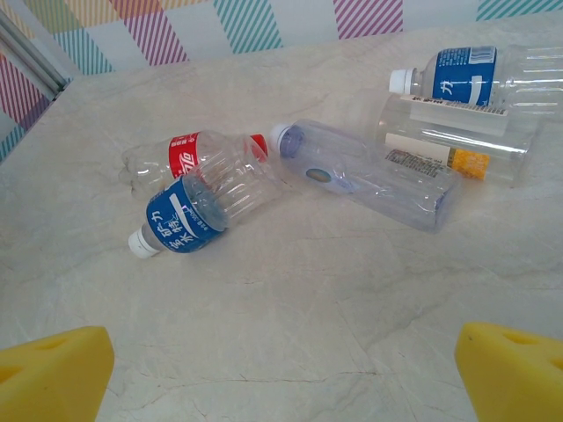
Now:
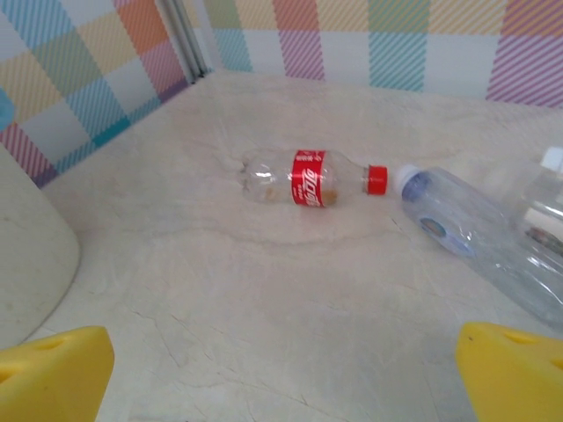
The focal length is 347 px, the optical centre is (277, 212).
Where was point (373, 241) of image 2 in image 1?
[269, 206]
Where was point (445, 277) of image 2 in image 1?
[338, 218]
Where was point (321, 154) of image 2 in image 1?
[195, 135]
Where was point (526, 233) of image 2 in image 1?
[386, 157]
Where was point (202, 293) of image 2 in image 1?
[122, 315]
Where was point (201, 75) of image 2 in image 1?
[61, 88]
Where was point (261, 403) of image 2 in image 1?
[206, 396]
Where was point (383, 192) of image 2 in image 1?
[265, 157]
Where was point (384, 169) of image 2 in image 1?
[259, 135]
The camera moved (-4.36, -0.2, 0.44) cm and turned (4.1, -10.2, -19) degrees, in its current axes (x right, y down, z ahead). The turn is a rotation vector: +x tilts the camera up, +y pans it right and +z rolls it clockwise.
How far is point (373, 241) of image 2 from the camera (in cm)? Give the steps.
In image 1: (269, 206)
Lens distortion: small
Corrected for the turn = (269, 206) rotated by (-4.1, 10.2, 19) degrees = (328, 238)
Parallax in x = 328 - 373 = -45 px
Pixels from centre = 328 - 277 = 51 px
Depth = (focal length * move right - pixels from centre * move ahead) / parallax = (347 * (-4.36) - 51 * 0.44) / (-45) = (-1512.92 - 22.44) / (-45) = -1535.36 / (-45) = 34.1 cm
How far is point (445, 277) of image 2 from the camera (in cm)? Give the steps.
In image 1: (338, 218)
Lens distortion: small
Corrected for the turn = (338, 218) rotated by (-4.1, 10.2, 19) degrees = (394, 275)
Parallax in x = 394 - 445 = -51 px
Pixels from centre = 394 - 277 = 117 px
Depth = (focal length * move right - pixels from centre * move ahead) / parallax = (347 * (-4.36) - 117 * 0.44) / (-51) = (-1512.92 - 51.48) / (-51) = -1564.4 / (-51) = 30.7 cm
